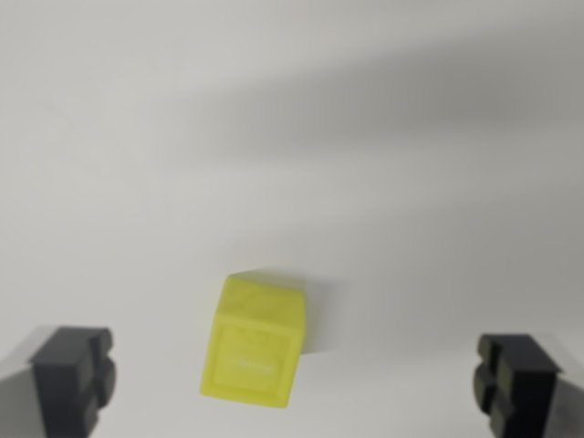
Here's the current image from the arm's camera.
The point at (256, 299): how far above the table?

2.6 centimetres.

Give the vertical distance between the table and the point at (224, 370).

5.6 centimetres.

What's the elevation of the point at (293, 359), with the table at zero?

4.8 centimetres.

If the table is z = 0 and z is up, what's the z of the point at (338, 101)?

0.0 centimetres.

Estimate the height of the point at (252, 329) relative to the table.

5.2 centimetres.

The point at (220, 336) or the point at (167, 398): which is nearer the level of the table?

The point at (167, 398).

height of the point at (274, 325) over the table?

4.9 centimetres.

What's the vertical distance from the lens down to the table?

29.2 centimetres.

